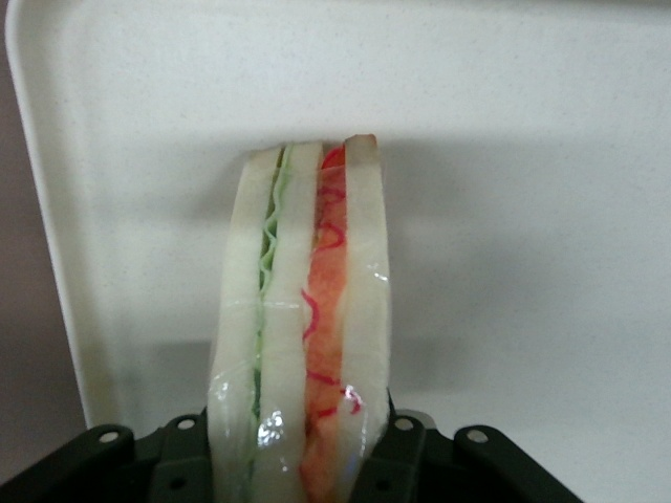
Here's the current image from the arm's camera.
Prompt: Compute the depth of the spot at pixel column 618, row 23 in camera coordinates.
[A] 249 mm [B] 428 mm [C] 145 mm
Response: C

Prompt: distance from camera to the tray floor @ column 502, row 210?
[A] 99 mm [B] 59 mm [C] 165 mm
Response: C

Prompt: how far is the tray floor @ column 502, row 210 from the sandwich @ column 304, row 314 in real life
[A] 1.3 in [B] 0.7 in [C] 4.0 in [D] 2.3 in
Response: C

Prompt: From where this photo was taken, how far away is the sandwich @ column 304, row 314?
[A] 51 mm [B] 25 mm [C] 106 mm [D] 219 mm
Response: C

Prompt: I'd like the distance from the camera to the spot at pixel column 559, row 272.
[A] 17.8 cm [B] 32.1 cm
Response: A

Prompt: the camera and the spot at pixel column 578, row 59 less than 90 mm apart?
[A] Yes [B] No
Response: B

